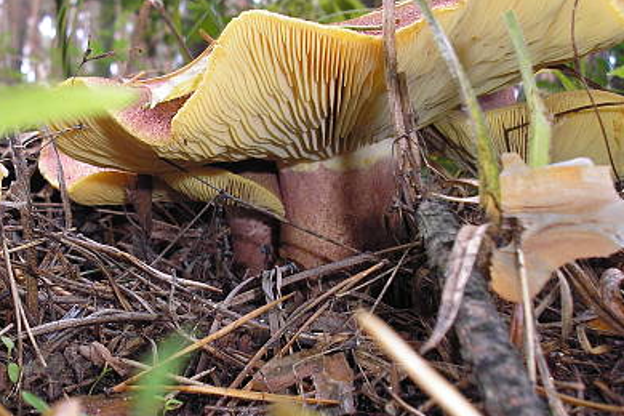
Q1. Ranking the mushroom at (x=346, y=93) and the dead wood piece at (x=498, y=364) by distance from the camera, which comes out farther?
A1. The mushroom.

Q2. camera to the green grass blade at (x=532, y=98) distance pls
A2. 147 mm.

